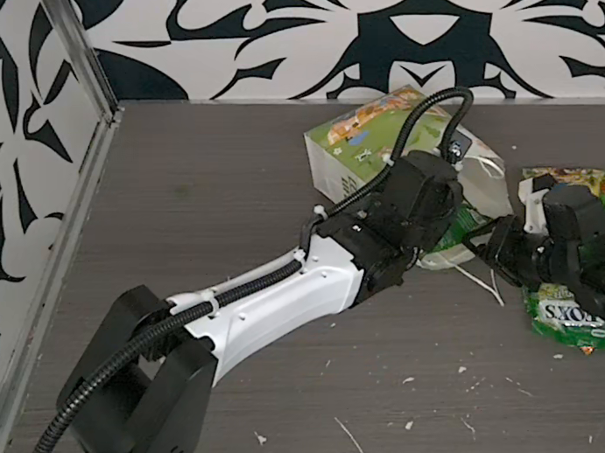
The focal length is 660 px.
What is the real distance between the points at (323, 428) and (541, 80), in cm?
73.7
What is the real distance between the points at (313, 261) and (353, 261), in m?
0.04
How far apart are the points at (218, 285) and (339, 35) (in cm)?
72.4
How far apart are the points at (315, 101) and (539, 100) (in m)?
0.43
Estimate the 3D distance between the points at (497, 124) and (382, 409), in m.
0.60
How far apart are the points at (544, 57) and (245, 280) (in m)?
0.84
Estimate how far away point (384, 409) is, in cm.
88.0
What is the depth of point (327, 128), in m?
1.02
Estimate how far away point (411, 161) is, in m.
0.67
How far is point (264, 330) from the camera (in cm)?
54.7
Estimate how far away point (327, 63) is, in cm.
121.9
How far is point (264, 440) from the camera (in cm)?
85.3
